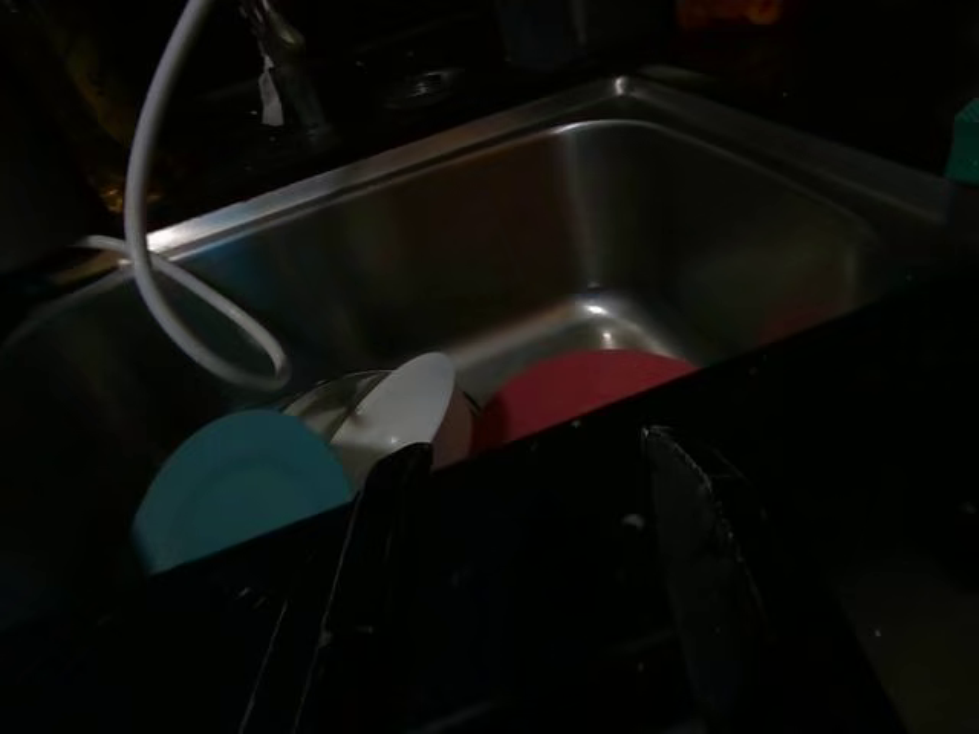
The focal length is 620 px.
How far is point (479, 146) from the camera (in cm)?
42.0
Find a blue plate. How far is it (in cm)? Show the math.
Location: (253, 473)
Opposite edges: (135, 517), (325, 444)
Apparent size = √((325 − 135)² + (517 − 444)²) = 204 px
Real size ≈ 11.3 cm
Depth = focal length × real size / apparent size = 620 × 11.3 / 204 = 34.3 cm
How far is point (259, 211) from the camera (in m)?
0.413
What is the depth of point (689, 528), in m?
0.087
